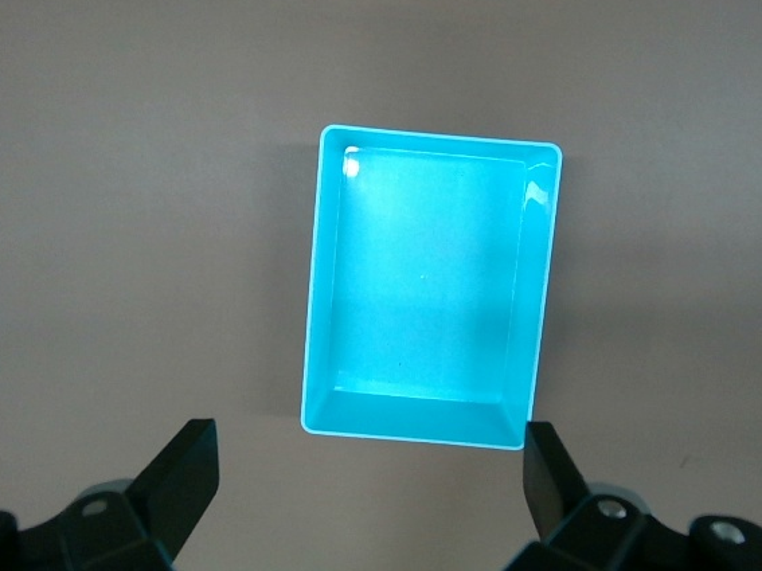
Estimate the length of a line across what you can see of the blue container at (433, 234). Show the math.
Actual size ≈ 24.6 cm
Edge pixels: (310, 278), (545, 297)
Size in pixels = sqrt((545 - 310)^2 + (297 - 278)^2) = 236 px
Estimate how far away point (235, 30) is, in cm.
60.3
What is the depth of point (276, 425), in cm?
65.1
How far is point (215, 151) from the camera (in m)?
0.617
